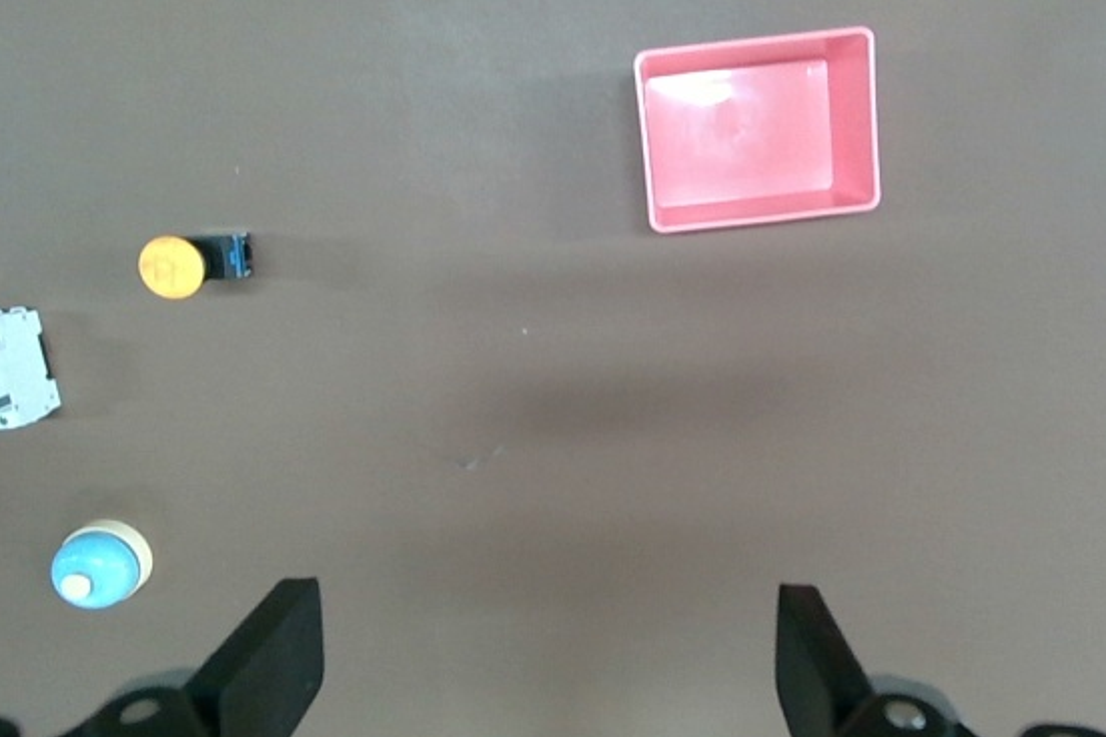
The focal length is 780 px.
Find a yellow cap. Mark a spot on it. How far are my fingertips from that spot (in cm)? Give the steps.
Where the fingertips would meet: pixel (557, 603), depth ≈ 16.4 cm
Yellow cap: pixel (173, 269), depth ≈ 48.0 cm
Ahead = object depth - fingertip depth = 48.0 - 16.4 = 31.6 cm
Right of the fingertips ≈ -26.0 cm
Down from the fingertips ≈ -9.2 cm
Total distance = sqrt(ahead^2 + right^2 + down^2) = sqrt(31.6^2 + (-26.0)^2 + (-9.2)^2) = 41.9 cm
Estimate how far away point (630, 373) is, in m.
0.573
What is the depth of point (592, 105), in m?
0.534
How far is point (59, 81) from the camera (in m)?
0.524
